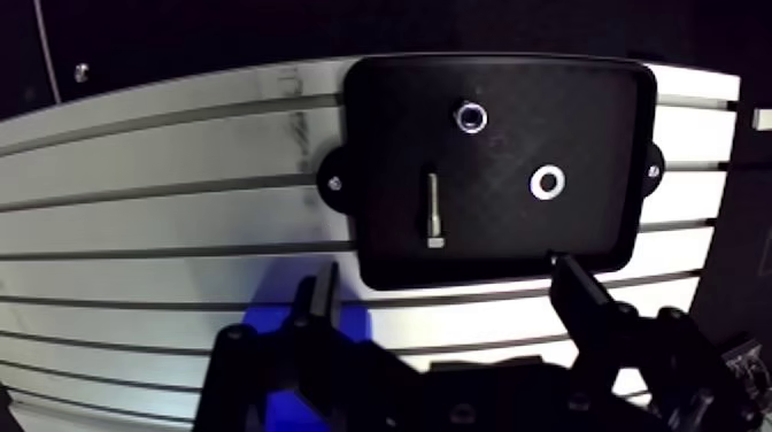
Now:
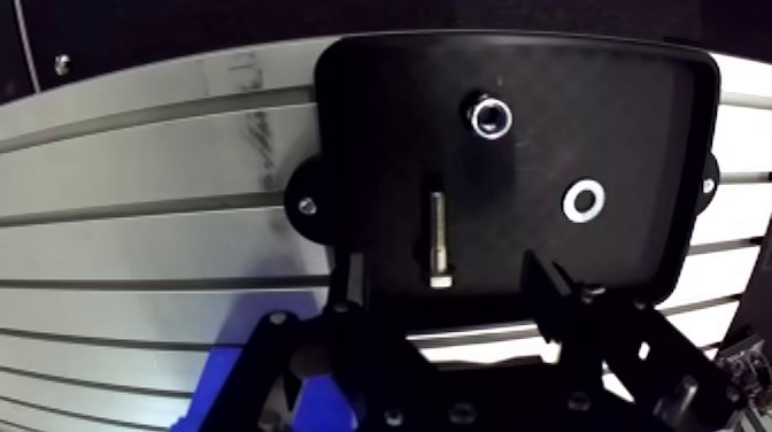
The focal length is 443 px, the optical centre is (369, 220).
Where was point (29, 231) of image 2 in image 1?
[93, 207]
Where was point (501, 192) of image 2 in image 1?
[481, 174]
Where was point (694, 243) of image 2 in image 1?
[644, 221]
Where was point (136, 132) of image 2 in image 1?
[199, 126]
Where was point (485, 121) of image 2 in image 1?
[467, 120]
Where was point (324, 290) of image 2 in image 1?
[344, 253]
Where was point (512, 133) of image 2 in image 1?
[488, 129]
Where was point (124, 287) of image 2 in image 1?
[176, 255]
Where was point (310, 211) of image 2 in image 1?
[337, 188]
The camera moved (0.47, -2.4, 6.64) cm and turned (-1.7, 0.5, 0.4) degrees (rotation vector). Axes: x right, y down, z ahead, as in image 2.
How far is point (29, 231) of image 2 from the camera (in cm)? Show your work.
Match in image 1: (93, 207)
Lens distortion: too large to triangulate
Estimated depth ~ 22.4 cm
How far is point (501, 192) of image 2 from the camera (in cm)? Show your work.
Match in image 1: (481, 174)
Lens distortion: small
With the camera's turn undone = (481, 174) rotated by (1.7, -0.5, -0.4) degrees = (477, 160)
Parallax in y = 160 - 192 = -32 px
Pixels from centre = 160 - 220 = -60 px
Depth = (focal length * move down - pixels from centre * move ahead) / parallax = (443 * (-2.4) - (-60) * 6.64) / (-32) = (-1063.2 - (-398.4)) / (-32) = -664.8 / (-32) = 20.8 cm
